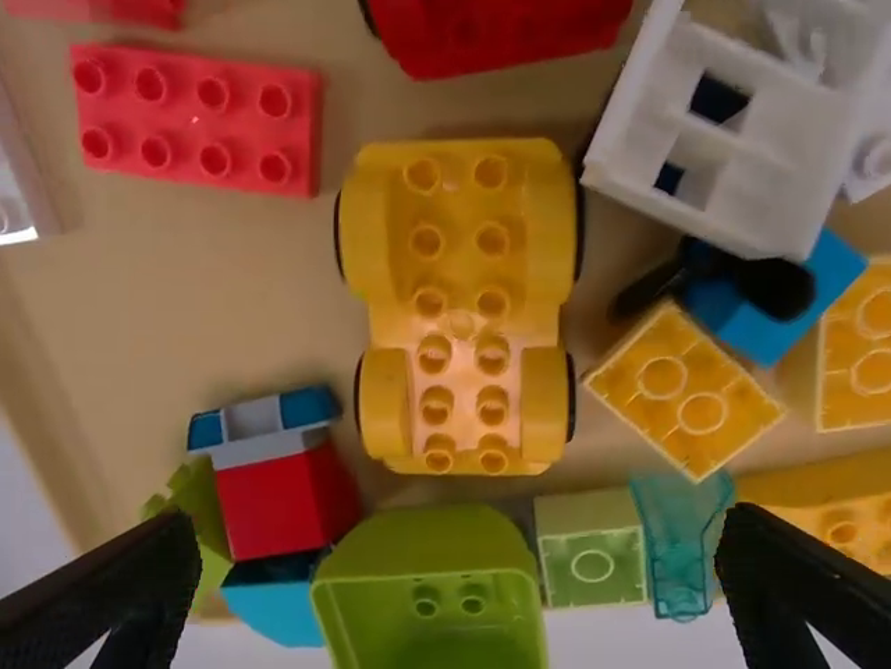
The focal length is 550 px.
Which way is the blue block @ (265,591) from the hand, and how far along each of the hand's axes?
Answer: left: 6.3 cm / down: 7.8 cm / forward: 5.2 cm
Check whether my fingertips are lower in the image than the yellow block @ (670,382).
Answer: yes
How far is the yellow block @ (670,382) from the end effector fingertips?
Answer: around 8.3 cm
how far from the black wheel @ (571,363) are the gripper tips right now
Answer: around 7.2 cm
